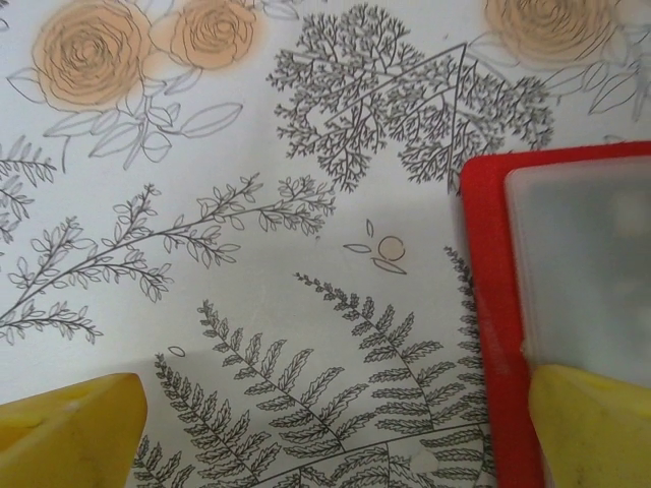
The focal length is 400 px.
the surface at (x=305, y=322) to the surface at (x=117, y=104) dist = 92mm.
distance the surface at (x=393, y=42) to the surface at (x=394, y=48) = 2mm.
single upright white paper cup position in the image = Not visible.
